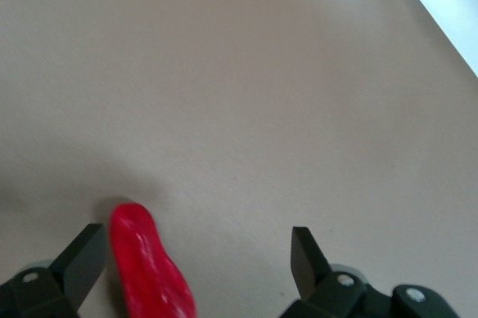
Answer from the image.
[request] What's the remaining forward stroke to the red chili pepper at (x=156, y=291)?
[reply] About 15 mm, forward only.
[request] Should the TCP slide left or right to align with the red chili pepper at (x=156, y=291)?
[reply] Left, I think.
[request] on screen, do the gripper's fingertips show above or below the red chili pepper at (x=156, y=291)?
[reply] In the image, the gripper's fingertips are above the red chili pepper at (x=156, y=291).
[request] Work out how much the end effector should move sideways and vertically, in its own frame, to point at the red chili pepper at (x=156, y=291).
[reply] The gripper should go 26 mm to the left and 36 mm down.
